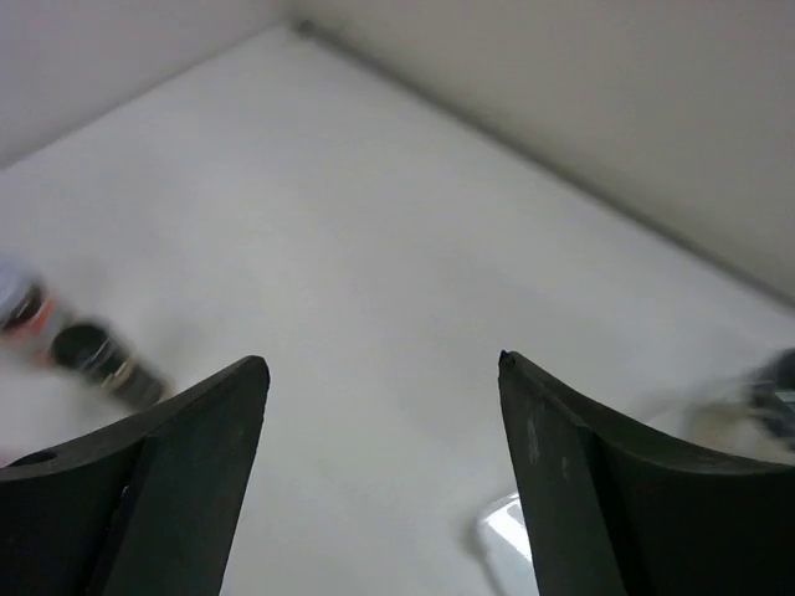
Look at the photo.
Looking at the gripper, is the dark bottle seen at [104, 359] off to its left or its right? Should be left.
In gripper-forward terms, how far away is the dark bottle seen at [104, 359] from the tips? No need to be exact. 10 cm ahead.
